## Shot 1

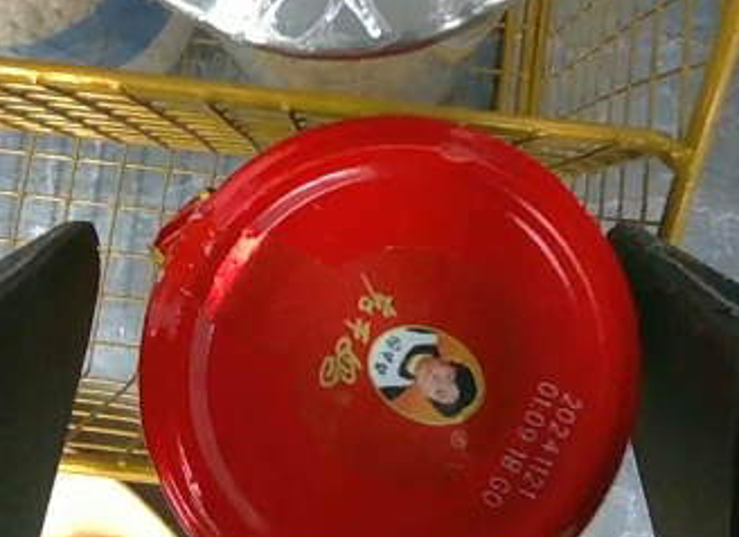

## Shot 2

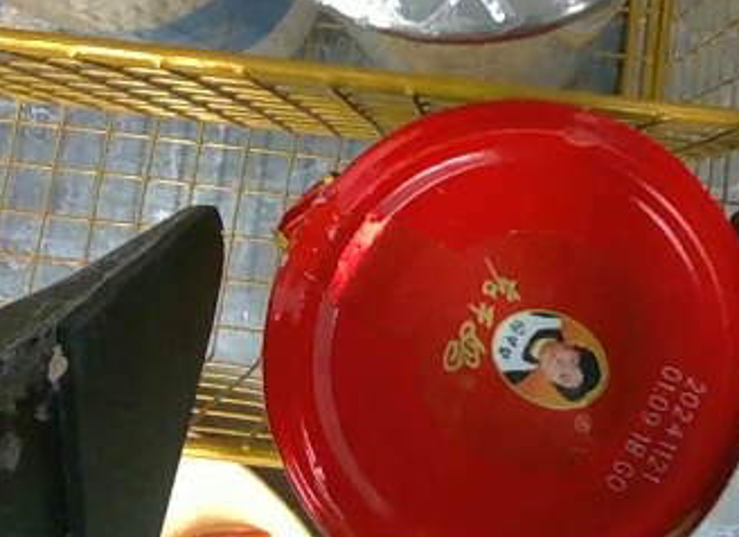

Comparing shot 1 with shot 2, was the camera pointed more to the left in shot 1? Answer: No.
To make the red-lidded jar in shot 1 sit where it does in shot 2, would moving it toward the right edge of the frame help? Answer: Yes.
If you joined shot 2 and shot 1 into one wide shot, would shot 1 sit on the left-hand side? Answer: No.
